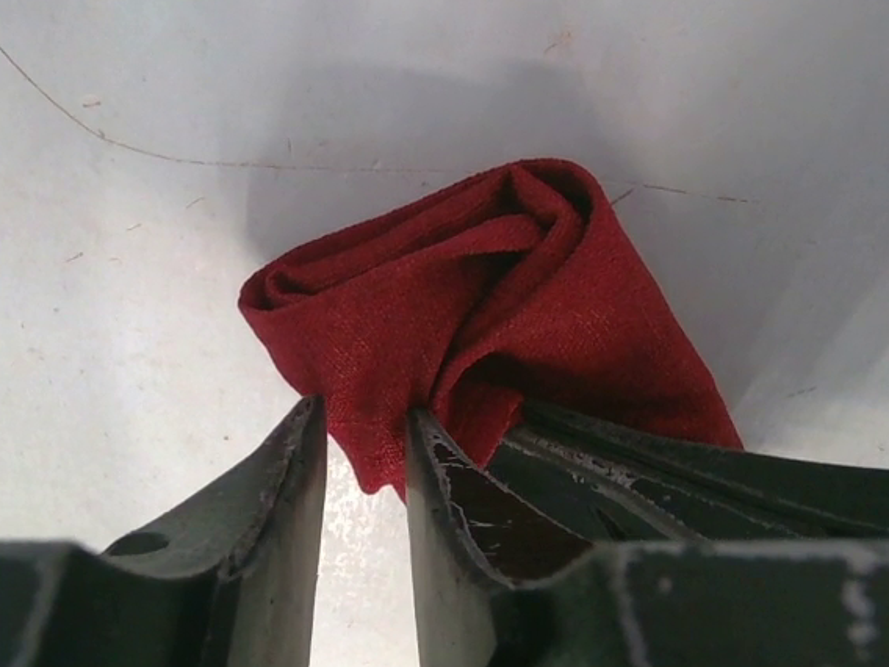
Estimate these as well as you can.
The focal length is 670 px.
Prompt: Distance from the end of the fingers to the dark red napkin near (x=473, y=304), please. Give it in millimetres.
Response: 36

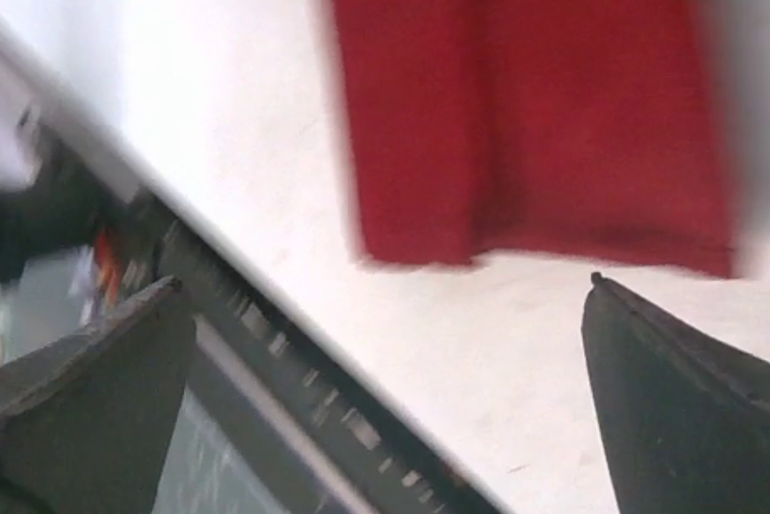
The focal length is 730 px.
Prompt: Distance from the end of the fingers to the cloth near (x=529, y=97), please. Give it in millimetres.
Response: 116

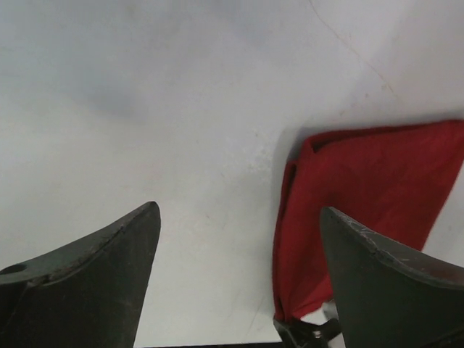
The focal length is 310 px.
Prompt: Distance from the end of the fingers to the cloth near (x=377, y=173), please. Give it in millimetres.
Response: 199

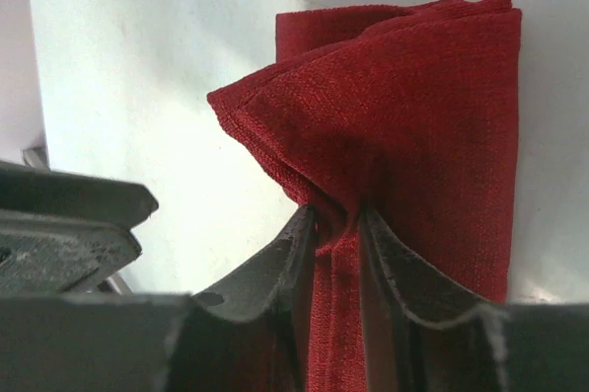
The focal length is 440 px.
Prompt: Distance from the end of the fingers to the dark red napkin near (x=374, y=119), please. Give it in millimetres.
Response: 38

